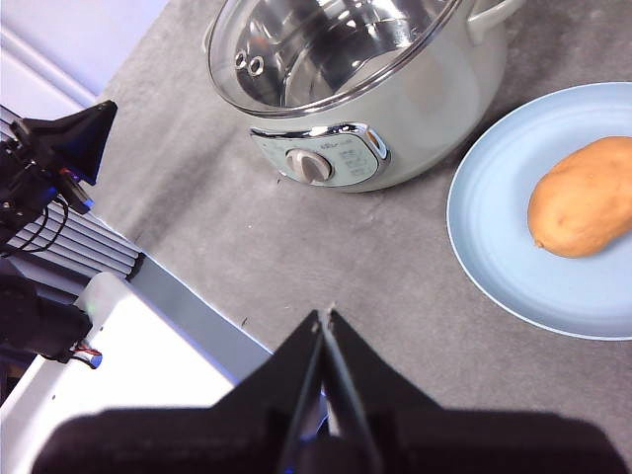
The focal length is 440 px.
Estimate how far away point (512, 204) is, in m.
0.359
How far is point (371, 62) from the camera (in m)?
0.475
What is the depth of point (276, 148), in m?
0.366
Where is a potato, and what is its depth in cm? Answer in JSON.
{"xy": [580, 204], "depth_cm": 28.7}
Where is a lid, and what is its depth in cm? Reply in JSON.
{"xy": [288, 58], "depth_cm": 44.3}
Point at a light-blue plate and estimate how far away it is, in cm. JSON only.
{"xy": [574, 296], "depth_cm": 31.3}
